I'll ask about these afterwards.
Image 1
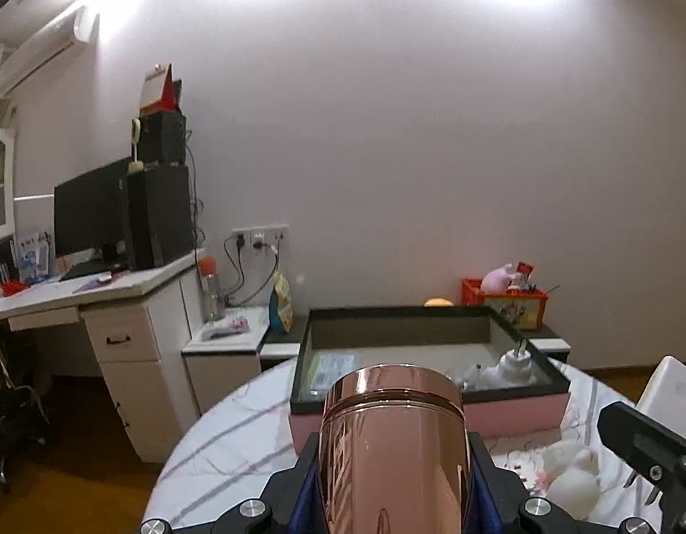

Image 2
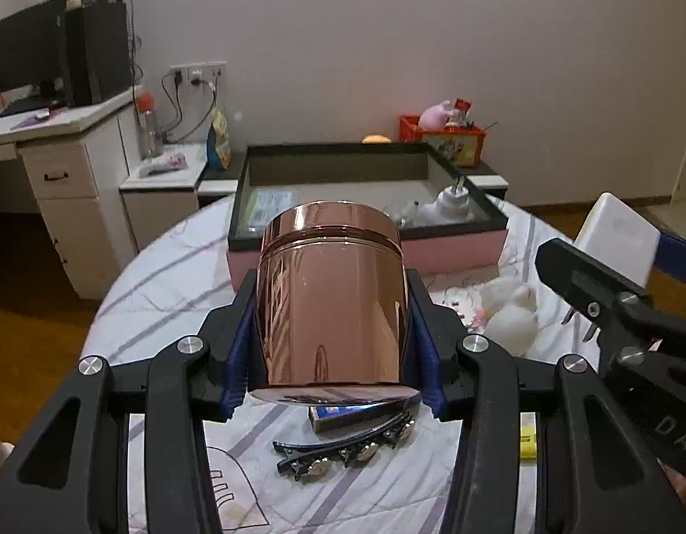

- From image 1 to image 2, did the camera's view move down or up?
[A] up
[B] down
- [B]
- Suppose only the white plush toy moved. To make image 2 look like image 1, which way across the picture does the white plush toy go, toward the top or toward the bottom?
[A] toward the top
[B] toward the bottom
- [B]
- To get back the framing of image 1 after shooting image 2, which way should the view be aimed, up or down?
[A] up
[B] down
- [A]
